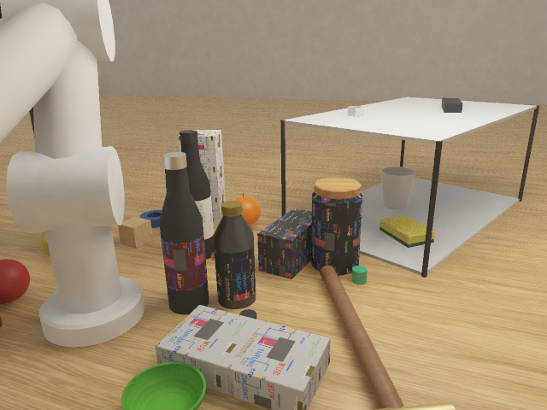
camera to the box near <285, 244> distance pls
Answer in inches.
28
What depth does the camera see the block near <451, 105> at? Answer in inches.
35
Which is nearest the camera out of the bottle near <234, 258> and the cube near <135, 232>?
bottle
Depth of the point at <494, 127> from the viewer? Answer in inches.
77
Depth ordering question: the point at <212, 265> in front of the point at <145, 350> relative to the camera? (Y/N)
N
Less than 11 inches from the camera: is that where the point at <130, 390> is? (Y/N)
N
